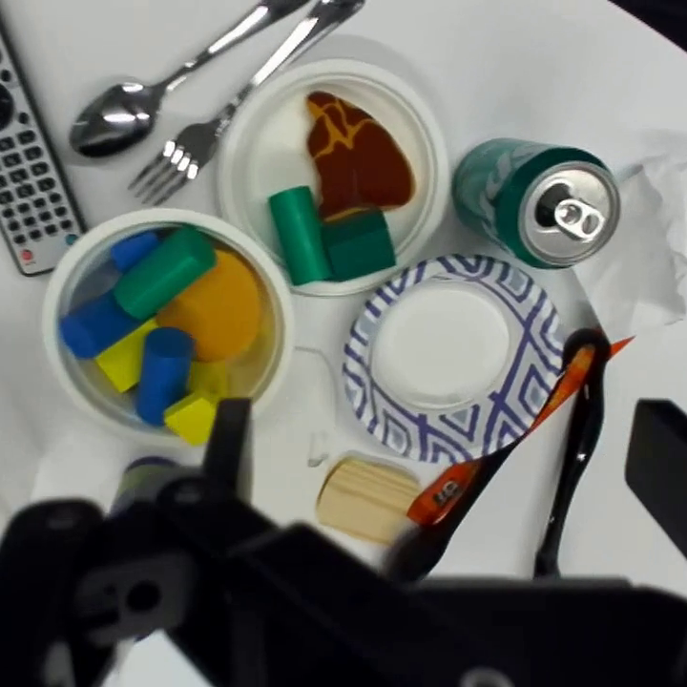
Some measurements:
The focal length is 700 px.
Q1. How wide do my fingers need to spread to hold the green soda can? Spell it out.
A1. Six centimetres.

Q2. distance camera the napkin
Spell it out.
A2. Forty-seven centimetres.

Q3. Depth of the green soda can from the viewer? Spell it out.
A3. Thirty-six centimetres.

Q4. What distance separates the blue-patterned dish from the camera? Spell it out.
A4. Fifty centimetres.

